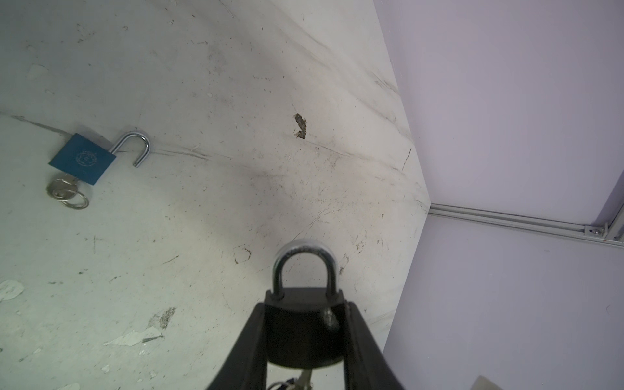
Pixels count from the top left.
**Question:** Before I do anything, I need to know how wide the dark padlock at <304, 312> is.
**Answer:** The real width of the dark padlock at <304, 312> is roughly 31 mm.

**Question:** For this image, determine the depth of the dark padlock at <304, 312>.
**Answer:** The distance between the lens and the dark padlock at <304, 312> is 81 mm.

